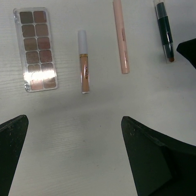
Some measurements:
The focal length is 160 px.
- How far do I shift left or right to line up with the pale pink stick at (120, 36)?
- 3.0 inches right
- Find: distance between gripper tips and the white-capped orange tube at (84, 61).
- 5.7 inches
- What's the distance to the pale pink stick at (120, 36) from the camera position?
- 11.1 inches
